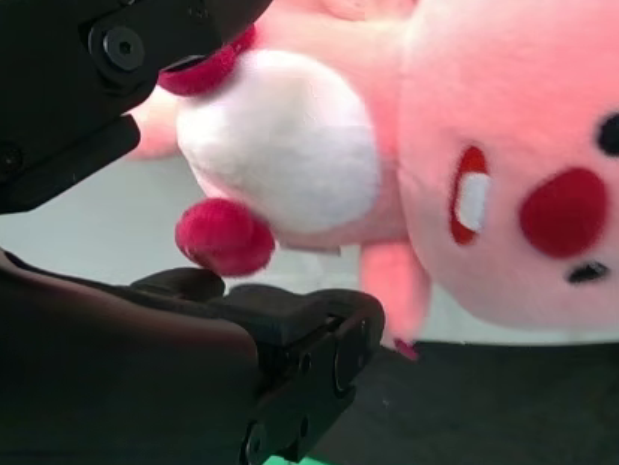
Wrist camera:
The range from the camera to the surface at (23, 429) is 60 mm.
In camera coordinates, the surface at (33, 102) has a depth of 73 mm.
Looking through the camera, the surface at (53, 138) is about 77 mm away.
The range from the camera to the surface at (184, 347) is 79 mm.
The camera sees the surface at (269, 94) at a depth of 146 mm.
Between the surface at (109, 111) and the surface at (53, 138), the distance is 10 mm.
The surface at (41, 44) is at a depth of 74 mm.
